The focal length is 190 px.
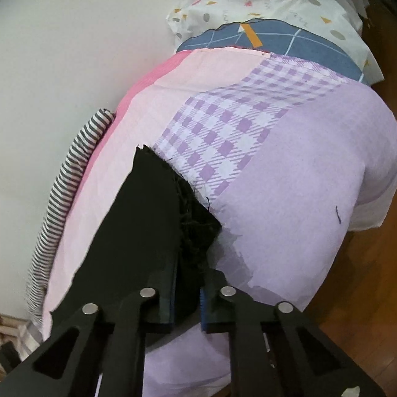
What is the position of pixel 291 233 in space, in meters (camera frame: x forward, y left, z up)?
(0.096, -0.053, -0.019)

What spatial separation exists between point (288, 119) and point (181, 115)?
0.138 m

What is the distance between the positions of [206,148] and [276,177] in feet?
0.247

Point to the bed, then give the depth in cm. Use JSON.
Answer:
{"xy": [293, 189], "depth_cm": 10.4}

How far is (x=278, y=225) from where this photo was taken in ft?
0.336

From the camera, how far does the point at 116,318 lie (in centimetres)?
6.0

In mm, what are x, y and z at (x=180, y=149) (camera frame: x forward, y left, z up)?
(192, 18, 52)

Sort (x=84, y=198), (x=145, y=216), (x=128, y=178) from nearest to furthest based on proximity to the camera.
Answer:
(x=145, y=216), (x=128, y=178), (x=84, y=198)

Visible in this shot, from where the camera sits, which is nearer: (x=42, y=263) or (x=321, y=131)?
(x=321, y=131)

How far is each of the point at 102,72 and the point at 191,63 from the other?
354 mm

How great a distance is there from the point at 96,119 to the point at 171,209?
0.457m

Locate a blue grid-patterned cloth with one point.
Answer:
(272,46)

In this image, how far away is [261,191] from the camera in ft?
0.386

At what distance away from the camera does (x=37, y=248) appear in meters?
0.460

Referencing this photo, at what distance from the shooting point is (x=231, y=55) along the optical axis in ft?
0.892

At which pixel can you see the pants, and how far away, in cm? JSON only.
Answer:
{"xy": [150, 232], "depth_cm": 16.6}

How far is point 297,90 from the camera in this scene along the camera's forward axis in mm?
172

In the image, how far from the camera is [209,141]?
167mm

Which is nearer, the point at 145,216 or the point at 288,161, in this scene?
the point at 288,161

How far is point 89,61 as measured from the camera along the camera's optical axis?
1.364ft

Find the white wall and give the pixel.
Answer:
(19, 107)
